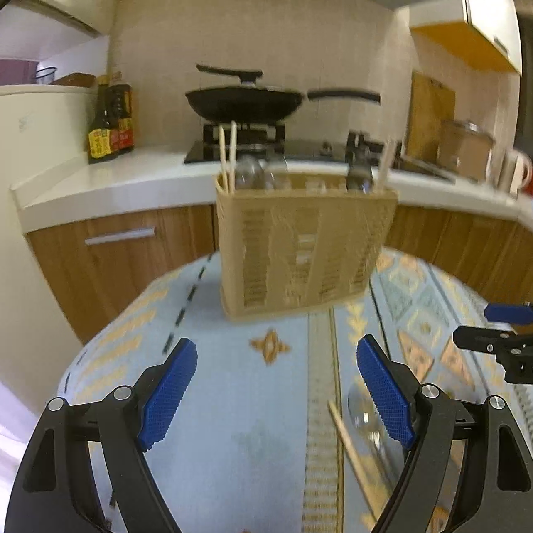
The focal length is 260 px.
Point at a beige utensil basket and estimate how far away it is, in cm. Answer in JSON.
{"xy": [302, 248], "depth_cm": 24.2}
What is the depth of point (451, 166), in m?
0.819
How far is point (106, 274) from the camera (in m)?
0.430
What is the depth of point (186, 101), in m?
0.731
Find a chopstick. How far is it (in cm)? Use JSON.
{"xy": [350, 450], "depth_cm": 16.9}
